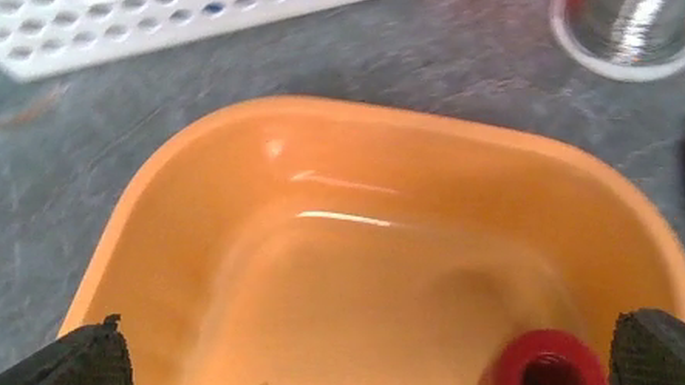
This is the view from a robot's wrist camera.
end effector to the orange tray seen at column 316, row 265 axial (millimetres) = 111
the orange tray seen at column 316, row 265 offset left or right (millimetres; count right as positive) = -15
